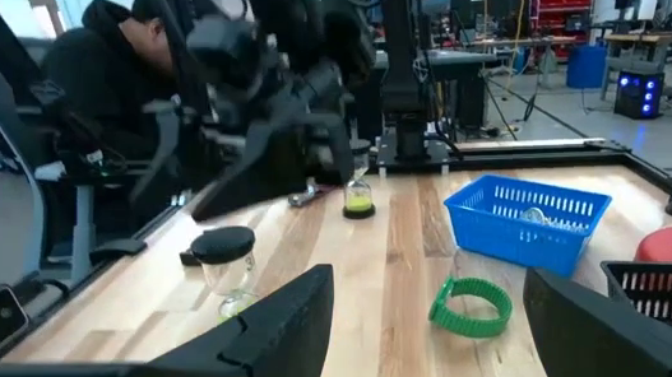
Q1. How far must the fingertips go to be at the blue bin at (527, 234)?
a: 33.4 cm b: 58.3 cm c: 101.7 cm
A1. a

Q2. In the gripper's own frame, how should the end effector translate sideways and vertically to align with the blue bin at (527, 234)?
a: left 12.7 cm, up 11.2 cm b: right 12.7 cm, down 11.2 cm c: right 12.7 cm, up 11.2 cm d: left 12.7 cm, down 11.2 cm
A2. b

